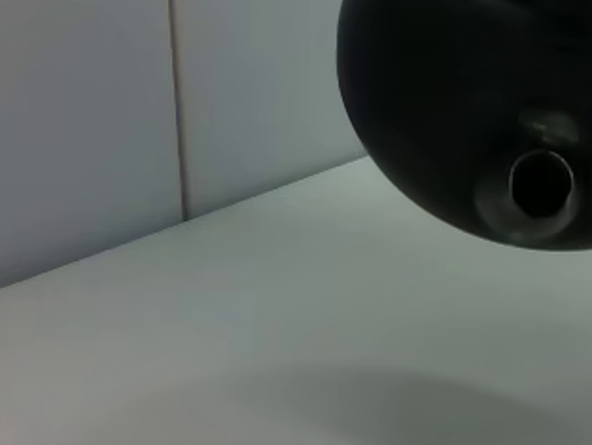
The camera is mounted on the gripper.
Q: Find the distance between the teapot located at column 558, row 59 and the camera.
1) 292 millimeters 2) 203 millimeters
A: 1)
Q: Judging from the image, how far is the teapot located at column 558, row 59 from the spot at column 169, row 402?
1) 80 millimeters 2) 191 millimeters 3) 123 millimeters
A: 2)
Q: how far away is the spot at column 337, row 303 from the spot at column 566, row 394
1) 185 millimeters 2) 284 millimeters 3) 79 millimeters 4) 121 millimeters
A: 4)
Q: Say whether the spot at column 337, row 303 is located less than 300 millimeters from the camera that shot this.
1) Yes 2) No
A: 2)
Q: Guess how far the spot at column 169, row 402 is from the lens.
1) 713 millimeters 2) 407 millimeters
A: 2)
